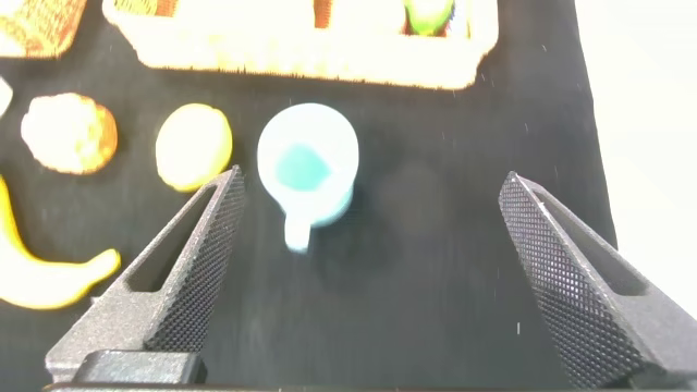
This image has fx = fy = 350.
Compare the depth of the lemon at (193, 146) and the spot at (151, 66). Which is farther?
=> The spot at (151, 66)
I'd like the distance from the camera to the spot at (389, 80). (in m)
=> 0.405 metres
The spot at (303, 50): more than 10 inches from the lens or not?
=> Yes
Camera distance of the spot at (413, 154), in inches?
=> 15.1 inches
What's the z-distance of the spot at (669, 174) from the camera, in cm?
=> 37.3 centimetres
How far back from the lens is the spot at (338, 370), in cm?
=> 31.8 centimetres
